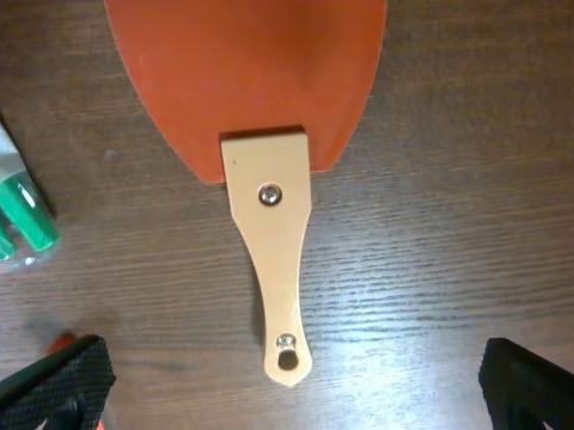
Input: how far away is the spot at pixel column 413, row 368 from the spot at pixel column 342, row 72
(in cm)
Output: 17.1
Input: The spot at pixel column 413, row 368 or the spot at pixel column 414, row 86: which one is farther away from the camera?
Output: spot at pixel column 413, row 368
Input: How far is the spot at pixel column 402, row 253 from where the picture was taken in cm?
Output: 19.4
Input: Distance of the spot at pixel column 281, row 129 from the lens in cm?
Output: 15.2
